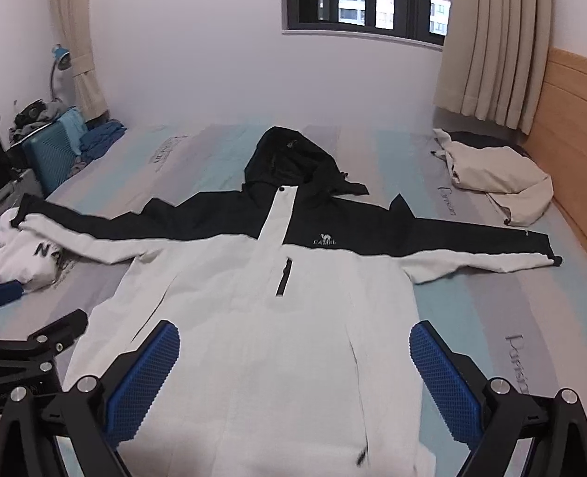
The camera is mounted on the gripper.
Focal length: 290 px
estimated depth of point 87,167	103.1 centimetres
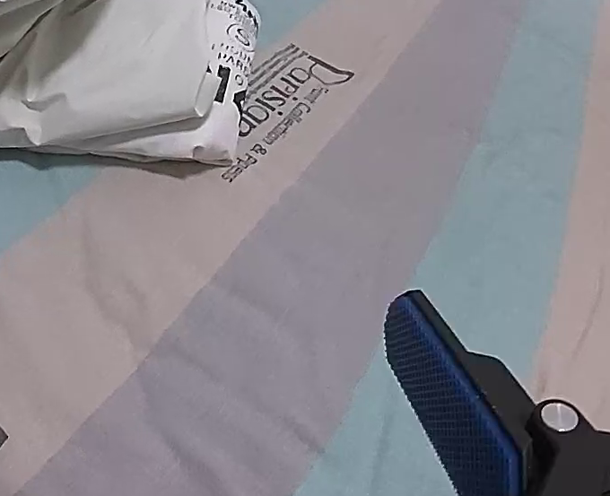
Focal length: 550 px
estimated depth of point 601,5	89.9 centimetres
